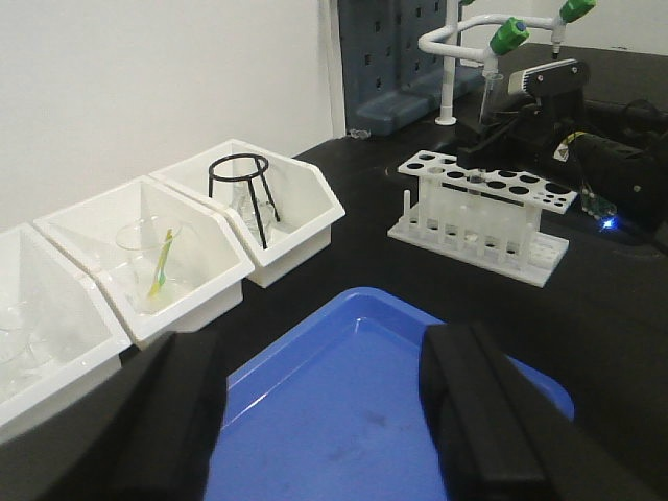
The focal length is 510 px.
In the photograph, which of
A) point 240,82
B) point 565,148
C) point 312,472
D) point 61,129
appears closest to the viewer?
point 312,472

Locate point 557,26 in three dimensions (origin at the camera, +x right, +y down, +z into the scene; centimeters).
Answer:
(43.1, -38.7, 95.9)

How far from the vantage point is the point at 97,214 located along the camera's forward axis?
2.256 ft

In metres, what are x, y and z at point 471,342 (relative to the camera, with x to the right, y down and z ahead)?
(0.032, 0.023, 0.112)

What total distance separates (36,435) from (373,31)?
1.048 metres

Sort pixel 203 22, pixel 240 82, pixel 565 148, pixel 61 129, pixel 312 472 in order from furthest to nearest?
pixel 240 82 → pixel 203 22 → pixel 61 129 → pixel 565 148 → pixel 312 472

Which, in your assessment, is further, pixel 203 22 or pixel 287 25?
pixel 287 25

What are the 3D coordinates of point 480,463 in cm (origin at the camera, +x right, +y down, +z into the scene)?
(2.4, 3.5, 8.0)

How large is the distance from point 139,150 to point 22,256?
8.99 inches

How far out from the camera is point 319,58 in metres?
0.980

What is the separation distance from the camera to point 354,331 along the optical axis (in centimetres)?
59.0

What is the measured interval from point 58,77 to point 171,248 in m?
0.265

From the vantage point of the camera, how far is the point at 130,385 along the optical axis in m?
0.092

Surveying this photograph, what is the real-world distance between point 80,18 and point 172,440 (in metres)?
0.709

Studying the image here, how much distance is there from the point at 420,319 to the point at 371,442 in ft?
0.463

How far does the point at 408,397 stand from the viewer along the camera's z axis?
1.675ft

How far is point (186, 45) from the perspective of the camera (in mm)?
775

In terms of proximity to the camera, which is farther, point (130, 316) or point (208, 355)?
point (130, 316)

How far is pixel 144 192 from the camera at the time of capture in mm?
715

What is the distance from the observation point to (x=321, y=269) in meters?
0.695

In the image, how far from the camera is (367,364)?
54.9 cm

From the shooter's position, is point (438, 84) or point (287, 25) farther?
point (438, 84)

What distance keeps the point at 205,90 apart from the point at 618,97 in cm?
90.1
